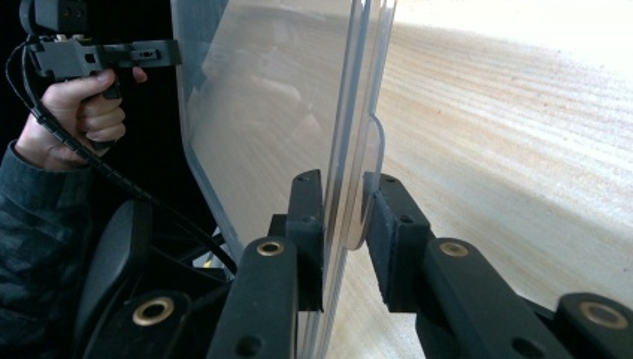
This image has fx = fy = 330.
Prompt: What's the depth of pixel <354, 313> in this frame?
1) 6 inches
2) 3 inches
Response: 1

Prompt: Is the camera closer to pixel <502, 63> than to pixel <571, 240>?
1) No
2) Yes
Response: 1

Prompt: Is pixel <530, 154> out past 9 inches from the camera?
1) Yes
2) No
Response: 2

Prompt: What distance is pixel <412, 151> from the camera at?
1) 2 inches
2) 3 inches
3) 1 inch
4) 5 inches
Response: 4

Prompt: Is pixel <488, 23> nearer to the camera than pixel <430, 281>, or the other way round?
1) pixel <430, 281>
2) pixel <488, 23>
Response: 1

